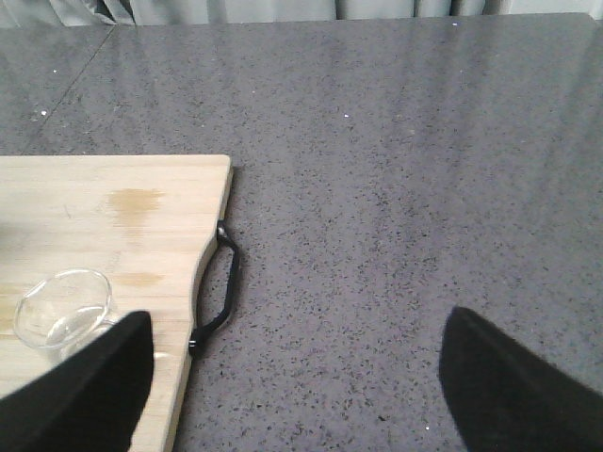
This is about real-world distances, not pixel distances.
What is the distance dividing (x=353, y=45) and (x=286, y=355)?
0.445 m

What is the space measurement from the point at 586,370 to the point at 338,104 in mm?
338

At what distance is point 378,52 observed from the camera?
590mm

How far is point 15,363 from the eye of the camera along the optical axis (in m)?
0.283

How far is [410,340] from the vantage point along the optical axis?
0.303 m

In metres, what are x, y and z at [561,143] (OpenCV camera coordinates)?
(0.244, -0.069, 0.443)

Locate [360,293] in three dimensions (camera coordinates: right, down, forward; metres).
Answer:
(0.039, 0.055, 0.330)

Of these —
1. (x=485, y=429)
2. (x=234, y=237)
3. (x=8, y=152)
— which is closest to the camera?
(x=485, y=429)

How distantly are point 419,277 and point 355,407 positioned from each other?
0.356ft

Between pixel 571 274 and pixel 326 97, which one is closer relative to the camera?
pixel 571 274

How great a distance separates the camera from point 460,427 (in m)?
0.109

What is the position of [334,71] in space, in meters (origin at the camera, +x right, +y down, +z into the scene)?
(0.036, -0.176, 0.561)

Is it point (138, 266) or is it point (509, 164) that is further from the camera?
point (509, 164)

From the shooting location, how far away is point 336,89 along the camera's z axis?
20.81 inches

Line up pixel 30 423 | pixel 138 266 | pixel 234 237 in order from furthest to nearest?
pixel 234 237, pixel 138 266, pixel 30 423

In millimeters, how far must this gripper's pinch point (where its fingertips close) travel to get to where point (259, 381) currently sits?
185

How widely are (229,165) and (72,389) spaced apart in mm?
342

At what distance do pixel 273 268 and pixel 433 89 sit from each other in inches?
11.90

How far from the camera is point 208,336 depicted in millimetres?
303

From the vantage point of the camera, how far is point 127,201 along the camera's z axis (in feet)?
1.253

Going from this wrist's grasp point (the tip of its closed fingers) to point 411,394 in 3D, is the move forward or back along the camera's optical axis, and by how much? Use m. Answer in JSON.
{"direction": "forward", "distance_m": 0.160}

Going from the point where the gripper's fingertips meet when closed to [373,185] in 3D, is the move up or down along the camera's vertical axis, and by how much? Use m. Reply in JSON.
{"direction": "up", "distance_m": 0.059}

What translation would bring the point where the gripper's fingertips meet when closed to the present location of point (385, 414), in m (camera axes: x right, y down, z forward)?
(0.046, 0.083, 0.152)

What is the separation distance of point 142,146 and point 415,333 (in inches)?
12.63

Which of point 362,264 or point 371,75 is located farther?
point 371,75

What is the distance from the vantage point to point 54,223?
0.367 metres

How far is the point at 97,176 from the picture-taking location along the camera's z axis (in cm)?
40.7
